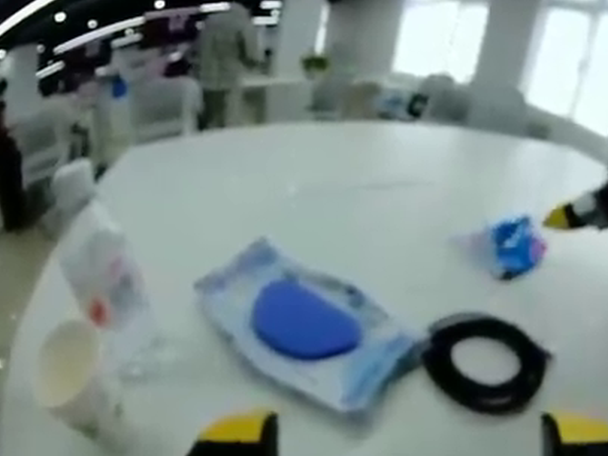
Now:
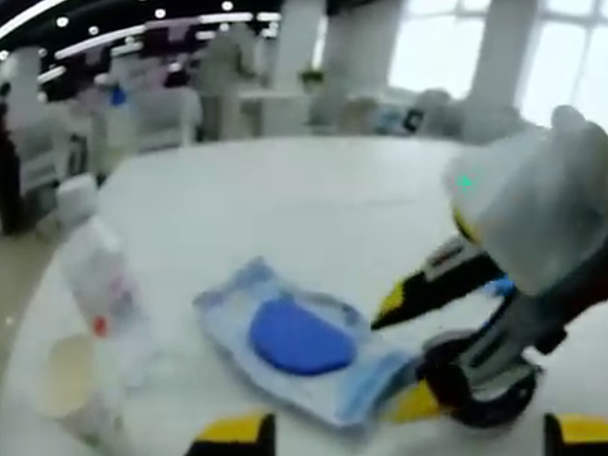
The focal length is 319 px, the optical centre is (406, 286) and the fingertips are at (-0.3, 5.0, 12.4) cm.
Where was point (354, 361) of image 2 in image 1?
[360, 344]
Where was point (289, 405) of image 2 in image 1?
[292, 391]
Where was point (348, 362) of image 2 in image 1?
[354, 345]
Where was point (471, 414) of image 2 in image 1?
[478, 401]
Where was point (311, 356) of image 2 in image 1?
[315, 339]
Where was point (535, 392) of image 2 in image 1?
[545, 376]
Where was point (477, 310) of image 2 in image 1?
[484, 291]
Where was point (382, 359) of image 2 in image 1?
[387, 342]
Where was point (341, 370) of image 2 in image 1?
[346, 353]
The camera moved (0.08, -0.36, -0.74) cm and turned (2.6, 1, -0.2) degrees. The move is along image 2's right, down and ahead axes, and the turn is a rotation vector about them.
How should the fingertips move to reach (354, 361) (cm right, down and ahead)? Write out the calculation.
Match in image 1: (360, 344)
Lens distortion: small
Without the rotation = (360, 344) rotated by (-2.6, -1, 0.2) degrees = (354, 359)
Parallax in y = 359 − 361 = -2 px, too small to triangulate
Depth by eye ≈ 26.2 cm
Right of the camera ≈ -4.4 cm
Down from the camera ≈ 6.3 cm
Offset = (right, down, depth) − fingertips = (-4.4, 6.3, 26.2) − (-0.3, 5.0, 12.4) = (-4.1, 1.3, 13.8) cm
Would closing now pinch that exact spot? no
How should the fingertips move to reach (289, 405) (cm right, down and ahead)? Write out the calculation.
Match in image 1: (292, 391)
Lens distortion: too large to triangulate
Depth by eye ≈ 22.1 cm
Right of the camera ≈ -9.1 cm
Down from the camera ≈ 9.1 cm
Offset = (right, down, depth) − fingertips = (-9.1, 9.1, 22.1) − (-0.3, 5.0, 12.4) = (-8.8, 4.1, 9.7) cm
Would closing now pinch that exact spot? no
